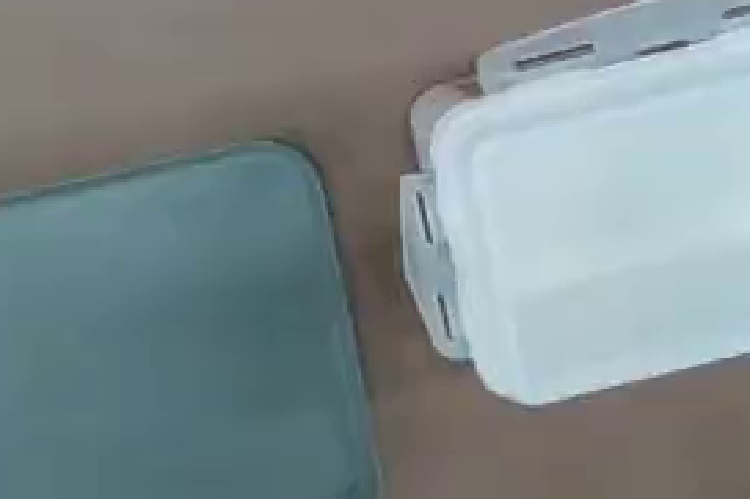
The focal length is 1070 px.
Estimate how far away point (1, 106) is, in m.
0.58
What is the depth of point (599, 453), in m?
0.66
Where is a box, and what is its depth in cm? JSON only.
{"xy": [679, 216], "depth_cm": 61.6}
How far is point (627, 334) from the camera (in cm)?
55.2
